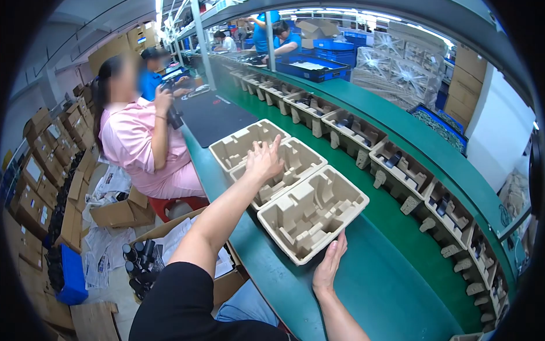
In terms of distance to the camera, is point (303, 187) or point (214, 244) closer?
point (214, 244)

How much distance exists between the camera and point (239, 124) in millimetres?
790

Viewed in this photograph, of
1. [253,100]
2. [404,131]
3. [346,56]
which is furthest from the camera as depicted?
[346,56]

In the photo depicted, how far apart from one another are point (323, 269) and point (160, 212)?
1.08 meters

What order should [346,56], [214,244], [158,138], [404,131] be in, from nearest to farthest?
[214,244], [158,138], [404,131], [346,56]

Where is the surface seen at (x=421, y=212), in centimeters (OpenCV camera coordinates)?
(44.8, 12.3, 38.5)

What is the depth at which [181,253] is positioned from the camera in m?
0.25

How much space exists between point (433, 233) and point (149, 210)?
6.117ft

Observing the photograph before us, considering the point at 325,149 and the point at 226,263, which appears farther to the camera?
the point at 226,263

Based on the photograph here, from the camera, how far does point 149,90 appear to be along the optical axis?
997 millimetres

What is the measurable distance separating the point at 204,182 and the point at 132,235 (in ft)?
4.25

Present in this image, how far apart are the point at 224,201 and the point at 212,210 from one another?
0.03m

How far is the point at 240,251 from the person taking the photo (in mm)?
415

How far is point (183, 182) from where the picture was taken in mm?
824

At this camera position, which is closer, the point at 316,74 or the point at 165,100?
the point at 165,100

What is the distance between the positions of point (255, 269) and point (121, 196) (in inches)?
58.01

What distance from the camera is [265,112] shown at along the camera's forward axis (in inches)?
38.79

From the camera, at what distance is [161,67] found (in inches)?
44.38

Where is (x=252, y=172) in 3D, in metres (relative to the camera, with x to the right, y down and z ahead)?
(-0.046, 0.005, 0.404)

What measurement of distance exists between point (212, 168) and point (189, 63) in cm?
262.5

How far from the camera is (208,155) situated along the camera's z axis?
679mm

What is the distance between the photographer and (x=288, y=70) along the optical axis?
1.24 m

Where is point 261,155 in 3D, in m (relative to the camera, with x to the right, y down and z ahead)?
(-0.027, -0.039, 0.451)
